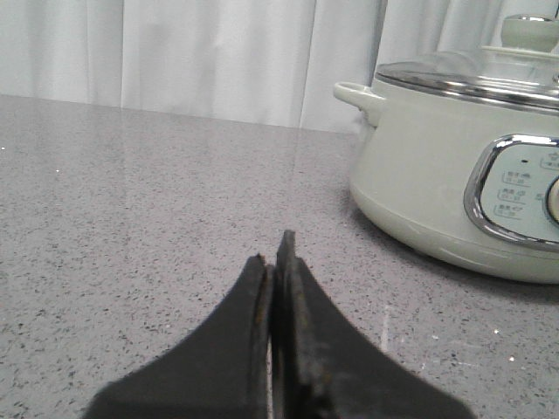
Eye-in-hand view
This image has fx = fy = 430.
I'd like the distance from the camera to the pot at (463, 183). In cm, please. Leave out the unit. 30
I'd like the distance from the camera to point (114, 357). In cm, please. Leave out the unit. 21
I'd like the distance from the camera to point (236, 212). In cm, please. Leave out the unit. 40
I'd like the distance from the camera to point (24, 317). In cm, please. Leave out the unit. 23
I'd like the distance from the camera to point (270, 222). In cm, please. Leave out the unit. 38
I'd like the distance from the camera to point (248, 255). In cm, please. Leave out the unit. 32
